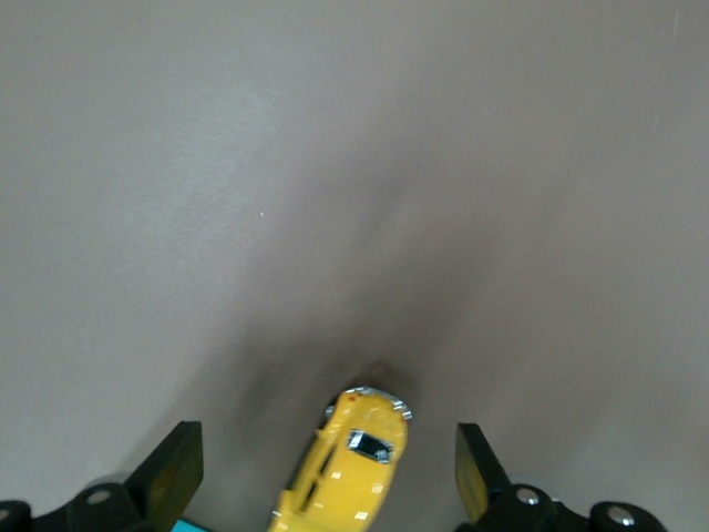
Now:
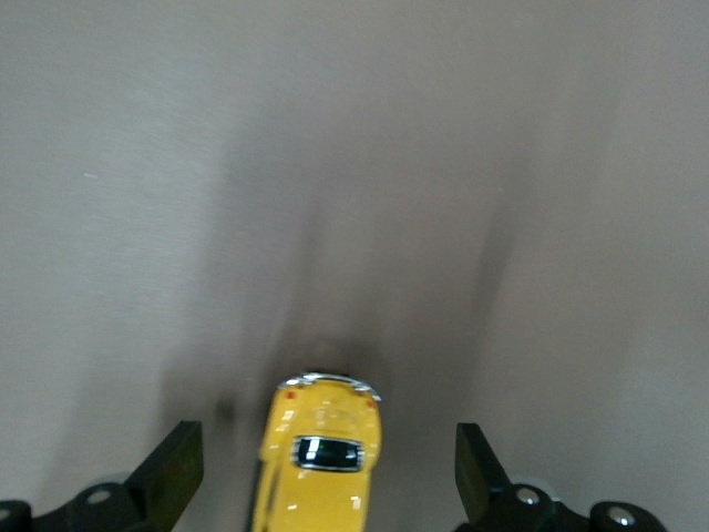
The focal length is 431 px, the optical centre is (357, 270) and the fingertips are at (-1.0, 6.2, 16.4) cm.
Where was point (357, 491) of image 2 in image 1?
[383, 478]
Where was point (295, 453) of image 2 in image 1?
[347, 439]
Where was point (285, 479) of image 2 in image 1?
[337, 455]
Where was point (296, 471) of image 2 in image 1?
[345, 452]
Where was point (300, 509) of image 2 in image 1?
[342, 479]
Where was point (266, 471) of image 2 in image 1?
[323, 446]
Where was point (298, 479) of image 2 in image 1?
[346, 458]
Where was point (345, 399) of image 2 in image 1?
[386, 410]
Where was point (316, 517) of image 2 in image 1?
[352, 488]
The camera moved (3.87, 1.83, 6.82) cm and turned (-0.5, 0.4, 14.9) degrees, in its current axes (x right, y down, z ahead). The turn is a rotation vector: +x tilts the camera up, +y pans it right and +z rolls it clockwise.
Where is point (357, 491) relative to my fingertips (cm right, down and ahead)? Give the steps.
Same point in image 1: (383, 478)
Lens distortion: small
Corrected for the turn = (383, 478) rotated by (0.5, -0.4, -14.9) degrees = (432, 460)
Shift in x = 432 − 357 = 75 px
Pixels from centre = 432 − 357 = 75 px
Depth = (focal length × move right − pixels from centre × move ahead) / shift = (431 × 3.87 − 75 × 6.82) / 75 = (1667.97 − 511.5) / 75 = 1156.47 / 75 = 15.4 cm
Right of the camera = (x − centre x) × depth / focal length = (357 − 357) × 15.4 / 431 = 0.0 cm
Down from the camera = (y − centre y) × depth / focal length = (491 − 270) × 15.4 / 431 = 7.9 cm
Offset = (right, down, depth) − fingertips = (0.0, 7.9, 15.4) − (-1.0, 6.2, 16.4) = (1.0, 1.7, -1.0) cm
Is that point where the fingertips would close? maybe
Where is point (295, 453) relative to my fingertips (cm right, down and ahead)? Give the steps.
Same point in image 1: (347, 439)
Lens distortion: small
Corrected for the turn = (347, 439) rotated by (0.5, -0.4, -14.9) degrees = (387, 432)
Shift in x = 387 − 295 = 92 px
Pixels from centre = 387 − 357 = 30 px
Depth = (focal length × move right − pixels from centre × move ahead) / shift = (431 × 3.87 − 30 × 6.82) / 92 = (1667.97 − 204.6) / 92 = 1463.37 / 92 = 15.9 cm
Right of the camera = (x − centre x) × depth / focal length = (295 − 357) × 15.9 / 431 = -2.3 cm
Down from the camera = (y − centre y) × depth / focal length = (453 − 270) × 15.9 / 431 = 6.8 cm
Offset = (right, down, depth) − fingertips = (-2.3, 6.8, 15.9) − (-1.0, 6.2, 16.4) = (-1.3, 0.6, -0.5) cm
Is that point where the fingertips would close? yes
